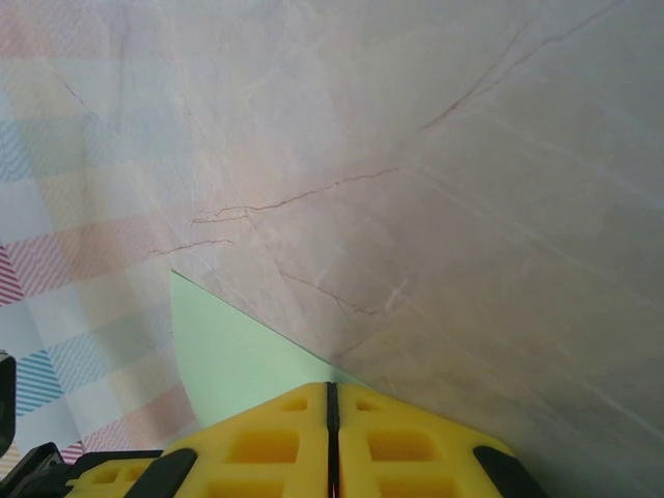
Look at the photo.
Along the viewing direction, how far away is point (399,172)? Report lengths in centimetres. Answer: 6 centimetres
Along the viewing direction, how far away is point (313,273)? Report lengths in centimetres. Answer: 9 centimetres
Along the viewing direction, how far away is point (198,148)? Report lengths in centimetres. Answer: 10 centimetres
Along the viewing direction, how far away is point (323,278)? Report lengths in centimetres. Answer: 8 centimetres
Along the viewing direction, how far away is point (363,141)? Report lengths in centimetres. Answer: 7 centimetres
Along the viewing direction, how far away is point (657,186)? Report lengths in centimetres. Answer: 4 centimetres
